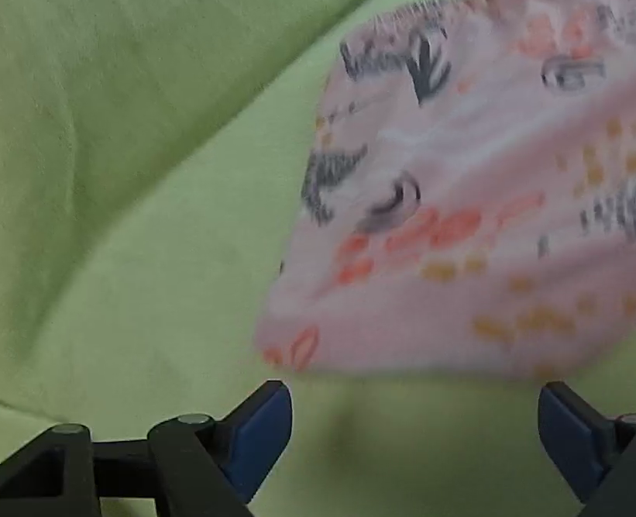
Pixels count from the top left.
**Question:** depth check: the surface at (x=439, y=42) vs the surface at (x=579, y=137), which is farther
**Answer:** the surface at (x=439, y=42)

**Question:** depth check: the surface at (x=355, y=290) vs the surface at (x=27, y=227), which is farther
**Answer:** the surface at (x=27, y=227)

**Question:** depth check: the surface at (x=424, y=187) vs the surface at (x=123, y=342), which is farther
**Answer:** the surface at (x=123, y=342)

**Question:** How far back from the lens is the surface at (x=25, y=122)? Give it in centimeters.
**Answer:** 33.5 centimeters

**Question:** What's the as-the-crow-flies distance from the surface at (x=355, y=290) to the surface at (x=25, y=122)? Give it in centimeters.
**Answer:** 24.5 centimeters

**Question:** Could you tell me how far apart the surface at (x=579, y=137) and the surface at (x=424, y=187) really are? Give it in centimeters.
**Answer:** 7.9 centimeters

